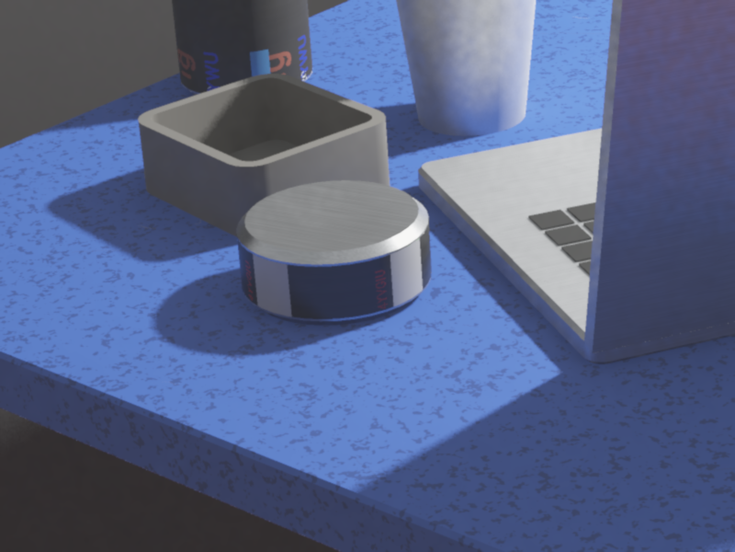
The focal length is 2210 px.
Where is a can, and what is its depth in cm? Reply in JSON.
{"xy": [334, 252], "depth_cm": 93.9}
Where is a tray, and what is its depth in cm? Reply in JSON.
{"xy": [256, 134], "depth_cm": 113.9}
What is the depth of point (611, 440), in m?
0.849
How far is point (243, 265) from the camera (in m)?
0.966
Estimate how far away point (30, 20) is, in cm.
153.8
